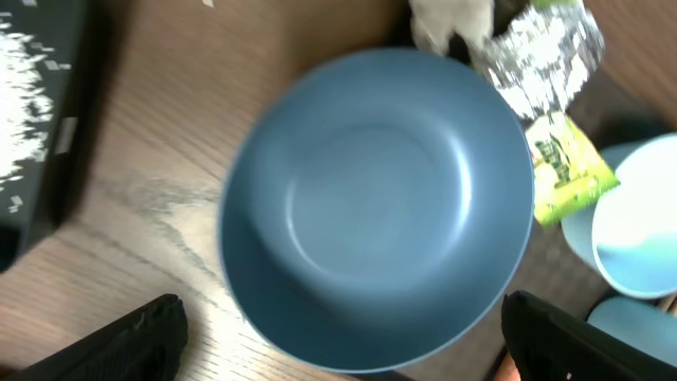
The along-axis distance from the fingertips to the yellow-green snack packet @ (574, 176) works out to 0.143 metres.
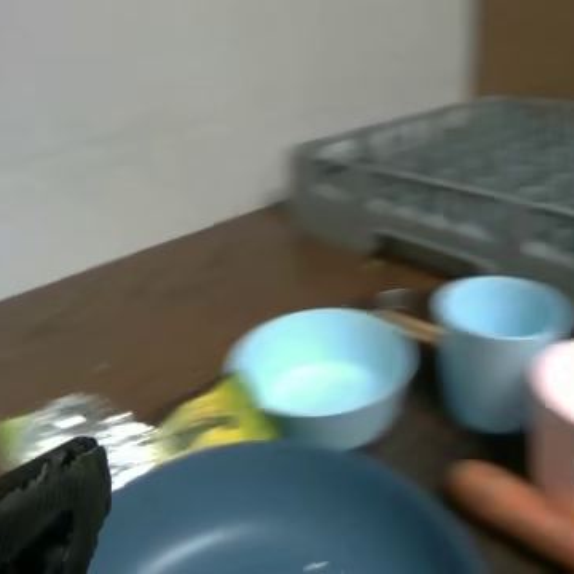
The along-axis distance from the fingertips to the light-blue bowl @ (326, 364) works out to 0.260 metres.
